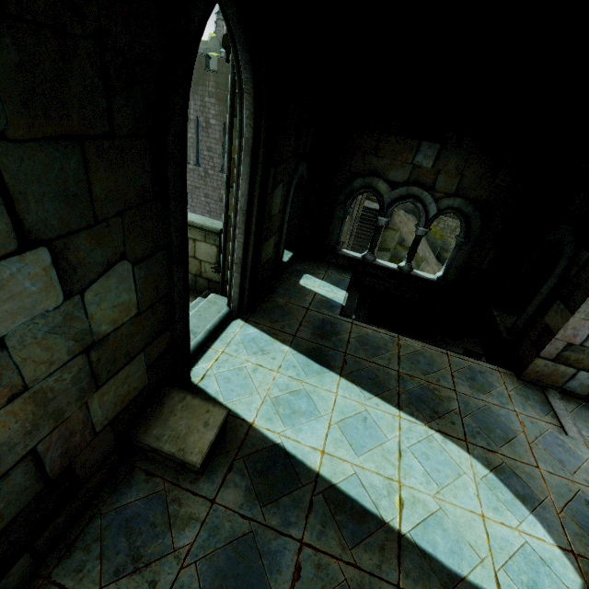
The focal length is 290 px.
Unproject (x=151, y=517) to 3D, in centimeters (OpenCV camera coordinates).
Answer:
(-135, 211, 278)

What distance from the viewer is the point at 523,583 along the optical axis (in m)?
2.86

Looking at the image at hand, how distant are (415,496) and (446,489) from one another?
0.45 meters

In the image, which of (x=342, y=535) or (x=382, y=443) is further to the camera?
(x=382, y=443)

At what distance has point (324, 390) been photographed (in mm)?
4395

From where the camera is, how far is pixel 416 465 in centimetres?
368

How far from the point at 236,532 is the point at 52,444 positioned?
1.81 m

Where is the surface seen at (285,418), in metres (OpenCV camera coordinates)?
(-0.12, 1.64, 3.90)

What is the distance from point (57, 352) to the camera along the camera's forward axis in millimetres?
1926

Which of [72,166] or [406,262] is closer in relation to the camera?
[72,166]

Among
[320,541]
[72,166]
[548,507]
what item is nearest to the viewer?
[72,166]

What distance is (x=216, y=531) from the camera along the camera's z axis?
2779mm

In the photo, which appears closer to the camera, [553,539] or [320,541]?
[320,541]

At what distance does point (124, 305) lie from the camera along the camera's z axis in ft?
7.84

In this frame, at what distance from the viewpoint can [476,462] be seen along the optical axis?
385 cm

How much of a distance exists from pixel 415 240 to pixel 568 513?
540cm

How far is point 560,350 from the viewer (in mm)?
4906

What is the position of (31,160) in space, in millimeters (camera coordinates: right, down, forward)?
(-1296, -661, 1453)

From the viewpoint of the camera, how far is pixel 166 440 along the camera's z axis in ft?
9.87

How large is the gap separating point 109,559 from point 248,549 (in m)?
1.16

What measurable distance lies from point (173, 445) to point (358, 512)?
2061mm

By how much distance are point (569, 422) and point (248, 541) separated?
5178mm

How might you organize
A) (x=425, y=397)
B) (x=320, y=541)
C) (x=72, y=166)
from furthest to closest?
(x=425, y=397)
(x=320, y=541)
(x=72, y=166)
